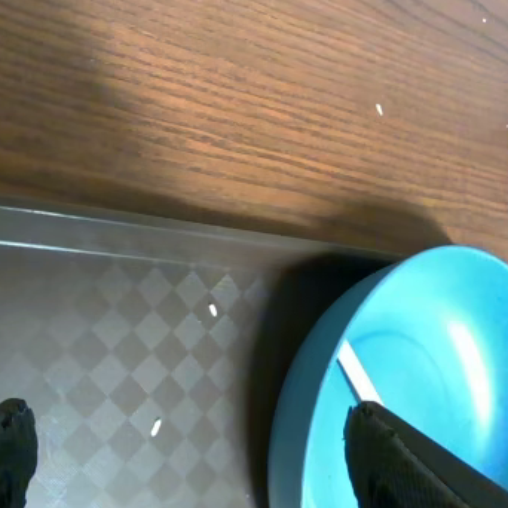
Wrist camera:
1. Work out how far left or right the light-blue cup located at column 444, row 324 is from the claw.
14.6cm right, approximately.
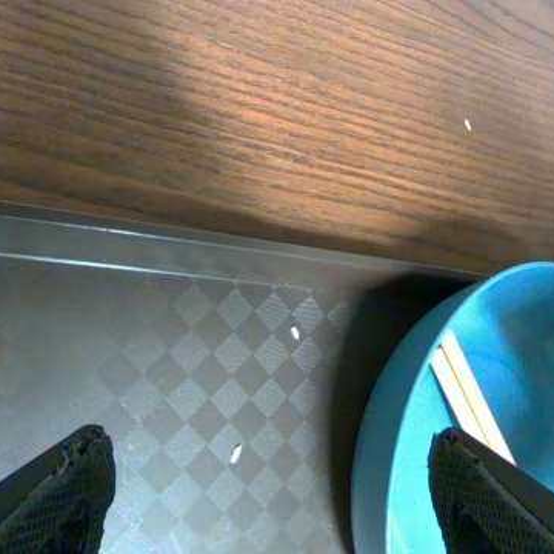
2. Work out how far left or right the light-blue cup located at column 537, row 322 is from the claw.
14.3cm right, approximately.
